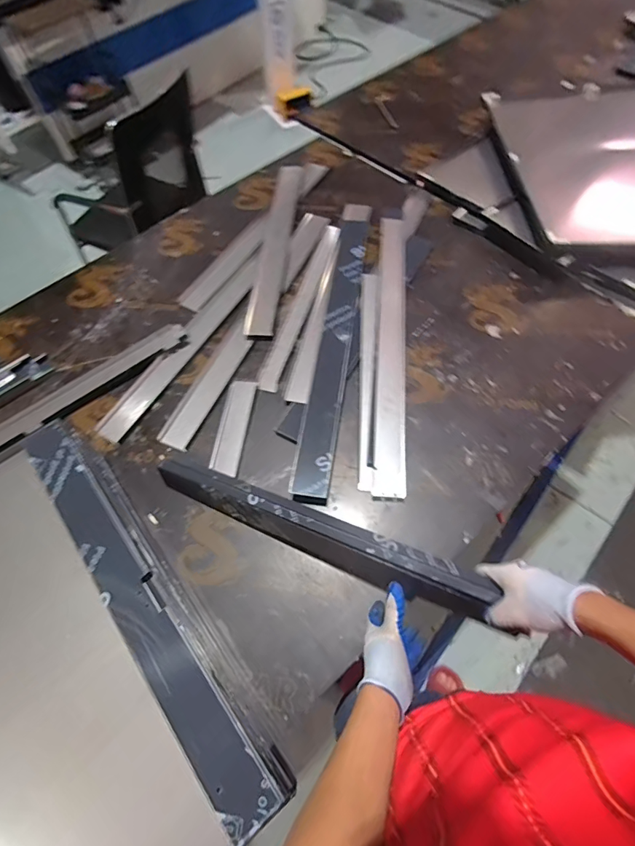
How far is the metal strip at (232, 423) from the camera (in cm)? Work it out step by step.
Opposite edges: (244, 381), (222, 474)
True span ≈ 21.3 cm
Span in the image = √((244 - 222)² + (474 - 381)²) = 96 px
Focal length ≈ 430 px
Distance = focal length × true span / span in the image = 430 × 21.3 / 96 = 95.4 cm
